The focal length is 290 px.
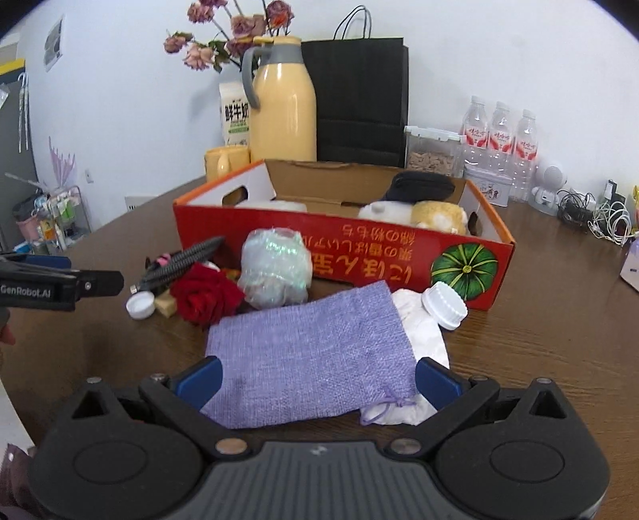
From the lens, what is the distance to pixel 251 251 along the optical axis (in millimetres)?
225

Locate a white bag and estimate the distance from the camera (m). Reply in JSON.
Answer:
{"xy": [423, 332], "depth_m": 0.204}

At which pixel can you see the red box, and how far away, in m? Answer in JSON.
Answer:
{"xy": [344, 244], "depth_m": 0.245}

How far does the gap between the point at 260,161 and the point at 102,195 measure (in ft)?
4.483

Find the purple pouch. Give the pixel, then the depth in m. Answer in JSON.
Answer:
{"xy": [312, 356], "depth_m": 0.193}

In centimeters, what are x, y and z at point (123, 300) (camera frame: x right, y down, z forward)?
(-20.2, 1.2, 25.9)

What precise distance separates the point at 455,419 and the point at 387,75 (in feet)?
2.073

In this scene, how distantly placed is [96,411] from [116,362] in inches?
6.33

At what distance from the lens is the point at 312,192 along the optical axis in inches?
18.07

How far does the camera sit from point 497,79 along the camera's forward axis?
0.460 metres

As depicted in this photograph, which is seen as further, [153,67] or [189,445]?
[153,67]

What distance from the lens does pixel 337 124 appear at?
0.583 meters

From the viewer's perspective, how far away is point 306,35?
0.556 metres

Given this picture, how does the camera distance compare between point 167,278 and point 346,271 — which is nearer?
point 167,278

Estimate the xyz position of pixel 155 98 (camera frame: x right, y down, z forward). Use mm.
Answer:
(-614, -713, 813)

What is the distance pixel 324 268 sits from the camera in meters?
0.266

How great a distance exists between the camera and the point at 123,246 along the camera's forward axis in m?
0.364

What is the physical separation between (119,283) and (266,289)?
0.378ft

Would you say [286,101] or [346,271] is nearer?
[346,271]

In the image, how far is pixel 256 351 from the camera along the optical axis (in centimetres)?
20.1
